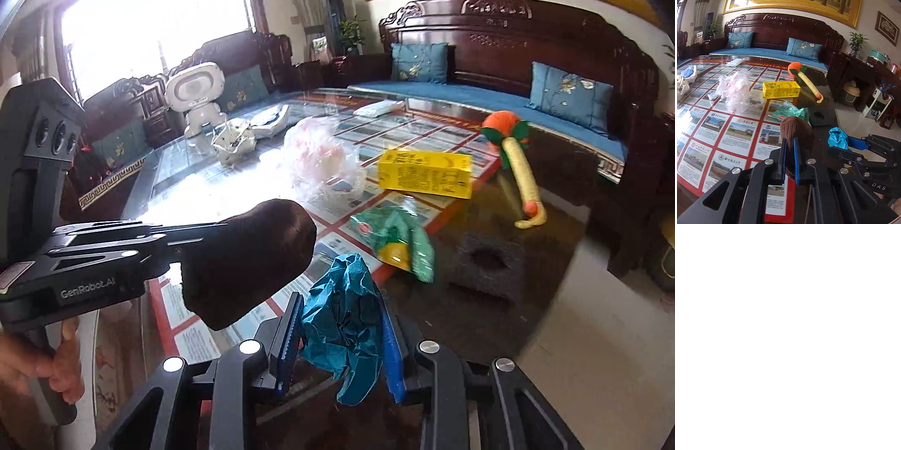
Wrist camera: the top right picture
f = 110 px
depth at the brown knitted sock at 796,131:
0.134 m
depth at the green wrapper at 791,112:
0.269 m
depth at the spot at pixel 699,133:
0.183 m
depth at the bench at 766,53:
1.233 m
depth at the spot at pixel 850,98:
1.337 m
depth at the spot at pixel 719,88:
0.239 m
